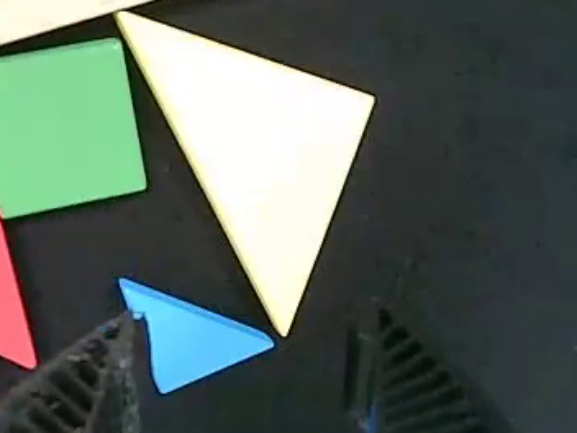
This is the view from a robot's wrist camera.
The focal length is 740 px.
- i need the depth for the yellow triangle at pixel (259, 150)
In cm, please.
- 18.8 centimetres
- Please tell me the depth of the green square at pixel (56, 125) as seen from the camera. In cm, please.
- 16.6 centimetres
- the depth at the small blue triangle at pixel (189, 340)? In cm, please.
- 19.5 centimetres
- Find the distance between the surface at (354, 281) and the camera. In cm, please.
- 22.0 centimetres
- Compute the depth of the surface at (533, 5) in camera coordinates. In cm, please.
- 21.2 centimetres
